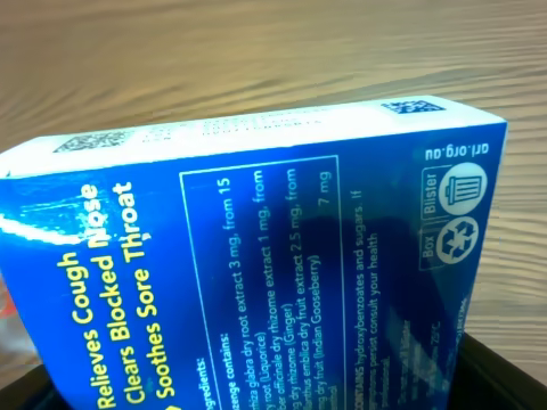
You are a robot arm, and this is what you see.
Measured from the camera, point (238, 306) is 61 millimetres away.
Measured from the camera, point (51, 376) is 62 millimetres away.
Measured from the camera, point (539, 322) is 280 millimetres away.
